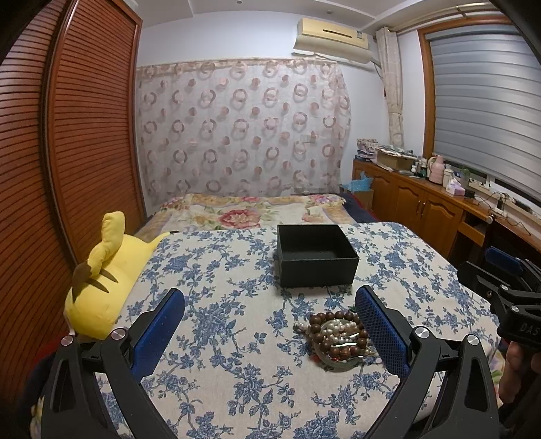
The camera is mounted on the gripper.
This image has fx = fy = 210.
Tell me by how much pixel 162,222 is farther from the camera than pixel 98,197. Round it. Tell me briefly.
Roughly 39 cm.
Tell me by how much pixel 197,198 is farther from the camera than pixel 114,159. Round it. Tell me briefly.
Roughly 61 cm.
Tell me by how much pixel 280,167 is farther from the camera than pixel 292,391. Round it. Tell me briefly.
Roughly 208 cm.
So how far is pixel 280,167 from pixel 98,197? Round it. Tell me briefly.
About 182 cm apart.
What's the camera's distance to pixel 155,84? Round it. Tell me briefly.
165 cm from the camera.
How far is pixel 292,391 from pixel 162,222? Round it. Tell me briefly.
About 117 cm.
